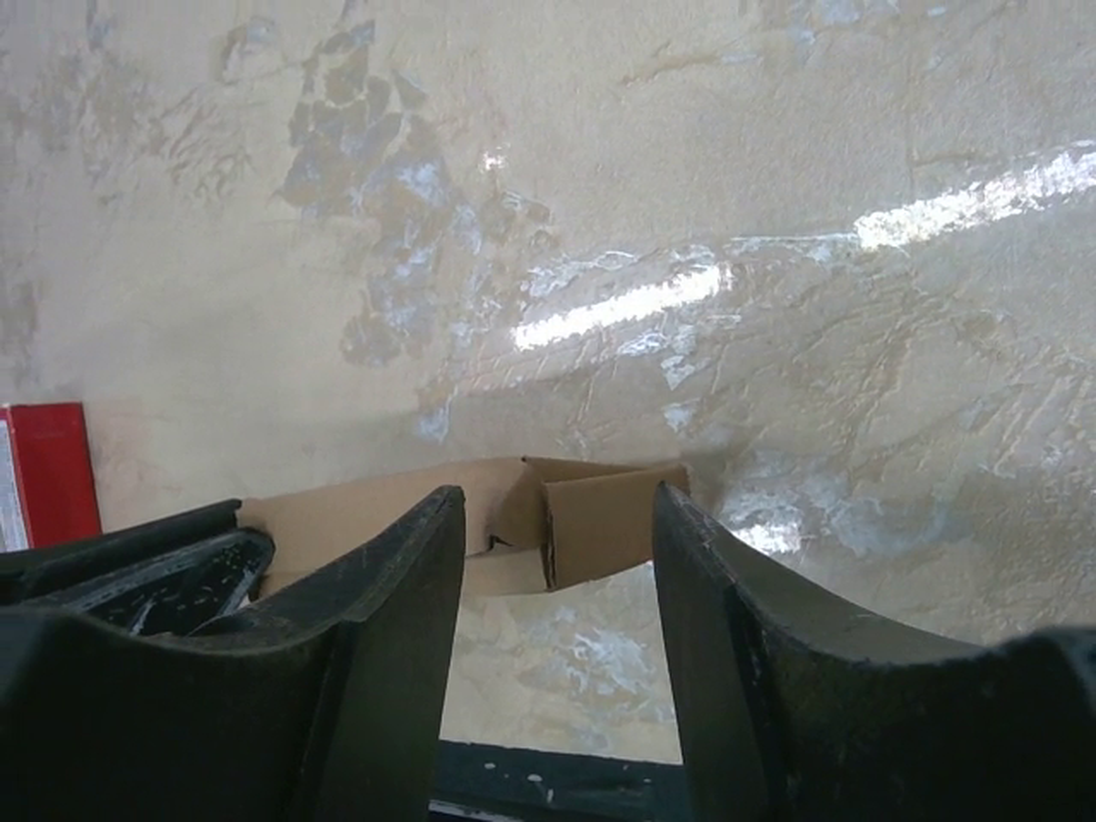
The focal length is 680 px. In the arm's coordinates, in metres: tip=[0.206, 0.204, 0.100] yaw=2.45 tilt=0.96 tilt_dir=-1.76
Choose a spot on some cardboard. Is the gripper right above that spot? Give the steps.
Cardboard: at (553, 523)
Where the gripper would land: (628, 482)
Error right in the image ≈ -0.006 m
Error up in the image ≈ -0.007 m
Image right, in the arm's axes = (cos(yaw), sin(yaw)) = (cos(2.45), sin(2.45)) = (-0.770, 0.638)
Image up, in the arm's axes = (-sin(yaw), cos(yaw)) = (-0.638, -0.770)
Move = error right × image right + error up × image up = -0.006 × (-0.770, 0.638) + (-0.007) × (-0.638, -0.770) = (0.009, 0.002) m
Goal = tip + move = (0.206, 0.204) + (0.009, 0.002) = (0.215, 0.206) m
Length of the move = √(0.009² + 0.002²) = 0.009 m
Lined up (within 0.02 m)? 0.009 < 0.02, so yes
